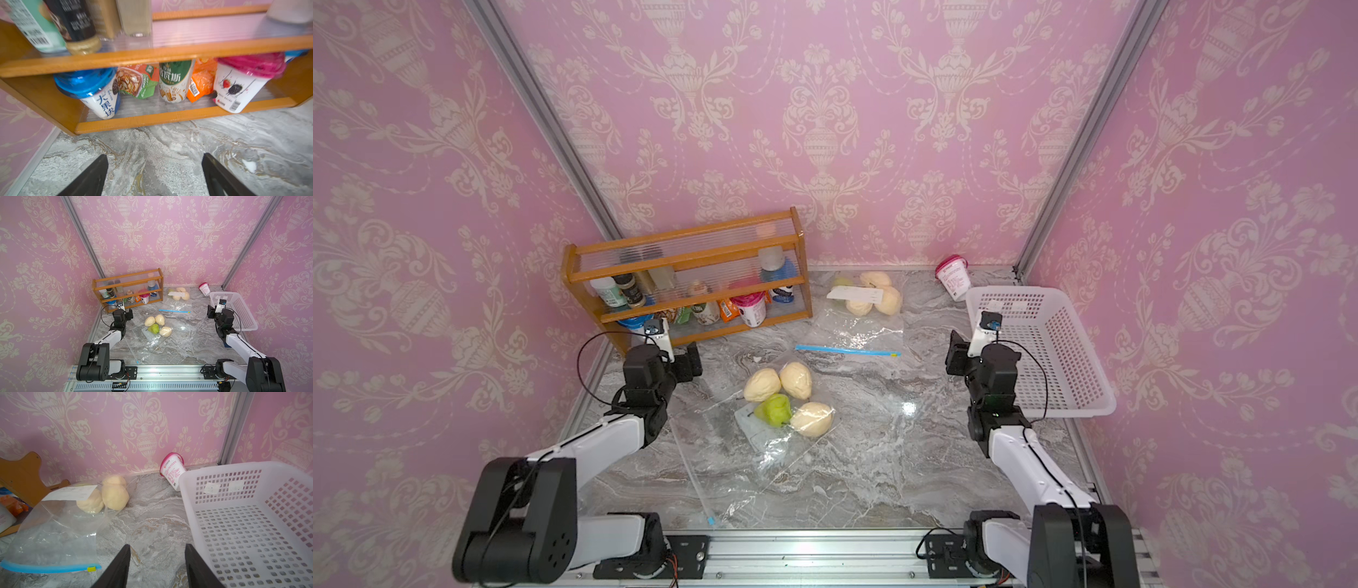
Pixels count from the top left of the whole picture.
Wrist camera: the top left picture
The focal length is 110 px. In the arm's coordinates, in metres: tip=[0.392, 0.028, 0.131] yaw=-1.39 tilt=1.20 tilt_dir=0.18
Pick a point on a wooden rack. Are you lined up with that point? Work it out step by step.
Wooden rack: at (152, 56)
Where the gripper would land if lowered vertically: (155, 179)
Error right in the image ≈ -0.003 m
Error up in the image ≈ 0.085 m
Image right, in the arm's axes = (cos(yaw), sin(yaw)) = (cos(-1.39), sin(-1.39)) = (0.180, -0.984)
Image up, in the arm's axes = (-sin(yaw), cos(yaw)) = (0.984, 0.180)
Move = error right · image right + error up · image up = -0.003 · (0.180, -0.984) + 0.085 · (0.984, 0.180) = (0.083, 0.018) m
New position = tip + move = (0.392, 0.028) + (0.083, 0.018) = (0.475, 0.046) m
Length of the move = √(0.083² + 0.018²) = 0.085 m
Lined up (within 0.02 m)? 0.085 ≥ 0.02, so no
